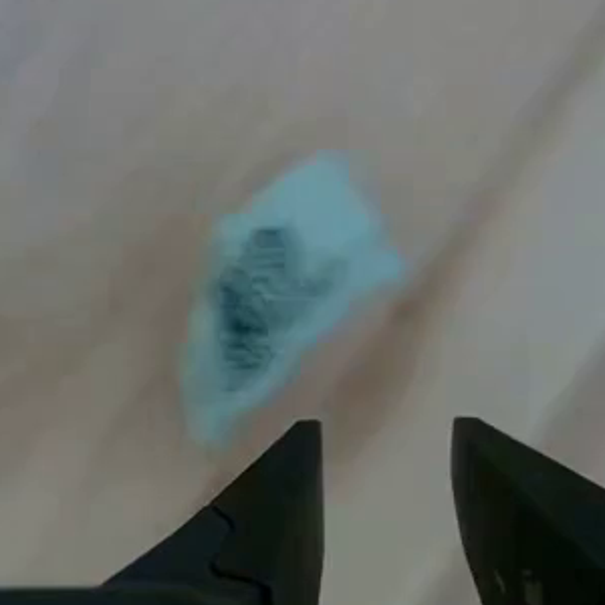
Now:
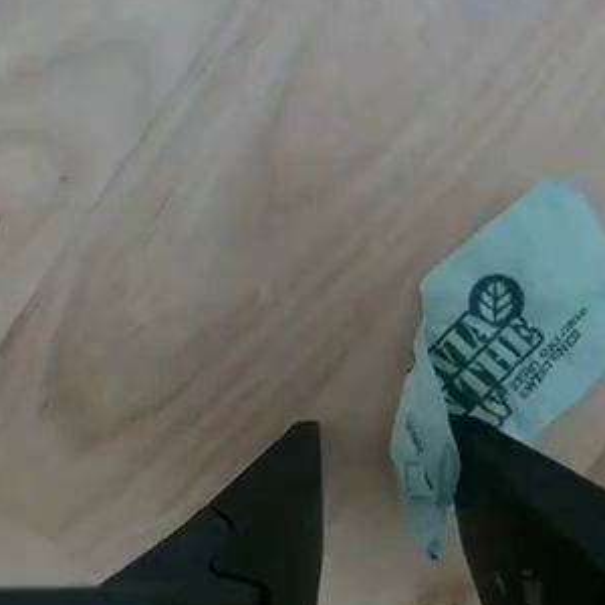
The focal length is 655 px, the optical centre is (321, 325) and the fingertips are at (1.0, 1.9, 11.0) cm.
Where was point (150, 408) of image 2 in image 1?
out of view
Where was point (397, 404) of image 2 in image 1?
[184, 335]
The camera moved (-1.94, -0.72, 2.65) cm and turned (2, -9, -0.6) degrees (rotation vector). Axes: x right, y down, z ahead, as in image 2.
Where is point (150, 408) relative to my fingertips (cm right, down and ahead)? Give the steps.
Same point in image 1: out of view, so can't triangulate
Depth by eye ≈ 10.6 cm
Right of the camera = (x − centre x) × depth ÷ focal length = (150 − 321) × 10.6 ÷ 655 = -2.8 cm
Down from the camera = (y − centre y) × depth ÷ focal length = (408 − 325) × 10.6 ÷ 655 = 1.3 cm
Offset = (right, down, depth) − fingertips = (-2.8, 1.3, 10.6) − (1.0, 1.9, 11.0) = (-3.8, -0.6, -0.4) cm
Would the fingertips close on that exact spot? maybe
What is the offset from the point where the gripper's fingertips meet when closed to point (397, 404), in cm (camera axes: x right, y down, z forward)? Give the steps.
Same point in image 1: (184, 335)
Lens distortion: small
Without the rotation = (184, 335) rotated by (-2, 9, 0.6) degrees = (289, 357)
Parallax in x = 289 − 397 = -108 px
Pixels from centre = 289 − 321 = -32 px
Depth = (focal length × move right − pixels from centre × move ahead) ÷ parallax = (655 × (-1.94) − (-32) × 2.65) ÷ (-108) = (-1270.7 − (-84.8)) ÷ (-108) = -1185.9 ÷ (-108) = 11.0 cm
Right of the camera = (x − centre x) × depth ÷ focal length = (397 − 321) × 11.0 ÷ 655 = 1.3 cm
Down from the camera = (y − centre y) × depth ÷ focal length = (404 − 325) × 11.0 ÷ 655 = 1.3 cm
Offset = (right, down, depth) − fingertips = (1.3, 1.3, 11.0) − (1.0, 1.9, 11.0) = (0.3, -0.6, 0.0) cm
Would the fingertips close on that exact spot? yes
